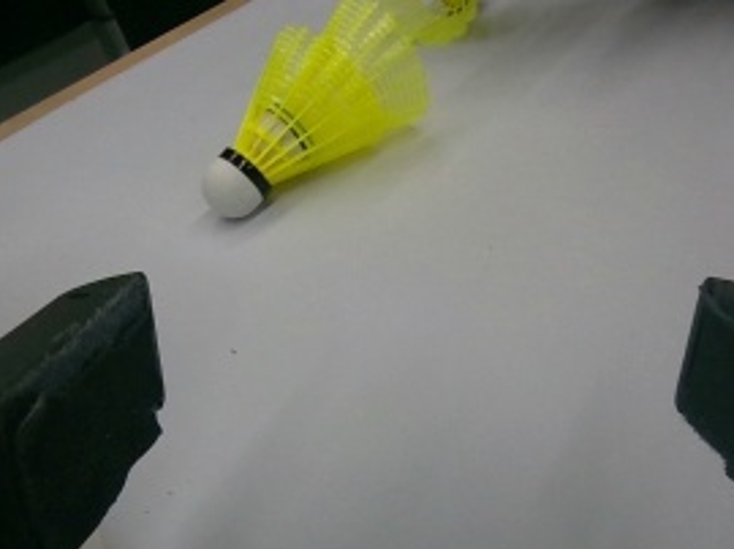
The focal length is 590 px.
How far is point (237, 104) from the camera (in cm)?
36.1
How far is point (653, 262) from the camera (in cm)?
20.0
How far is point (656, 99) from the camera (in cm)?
27.9
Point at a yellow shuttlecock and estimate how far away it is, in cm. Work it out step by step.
Location: (341, 91)
Edges: (272, 55), (330, 159)
Size in the image = sqrt((330 - 272)**2 + (159 - 55)**2) = 119 px
Physical size ~ 5.1 cm
Distance from the camera = focal length * physical size / size in the image = 590 * 5.1 / 119 = 25.3 cm
